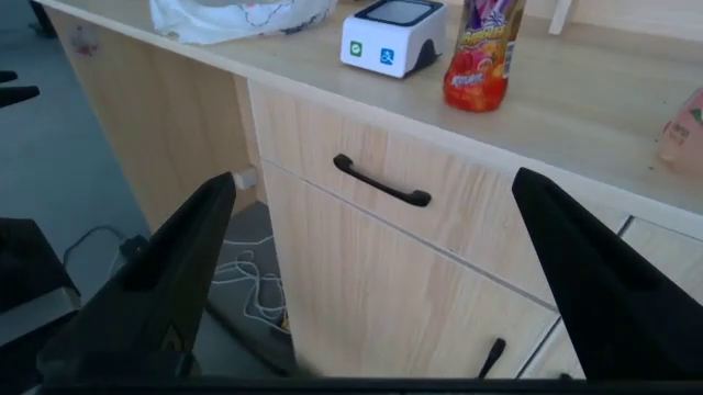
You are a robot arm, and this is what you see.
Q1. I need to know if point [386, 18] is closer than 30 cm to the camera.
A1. No

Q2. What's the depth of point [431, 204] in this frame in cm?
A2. That's 37.0 cm.

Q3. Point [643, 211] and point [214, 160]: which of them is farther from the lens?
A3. Point [214, 160] is the more distant one.

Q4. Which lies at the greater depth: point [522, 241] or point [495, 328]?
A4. Farther: point [495, 328]

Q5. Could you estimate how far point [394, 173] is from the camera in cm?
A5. I'd say 37.8 cm.

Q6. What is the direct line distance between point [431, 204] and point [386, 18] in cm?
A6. The distance is about 24.6 cm.

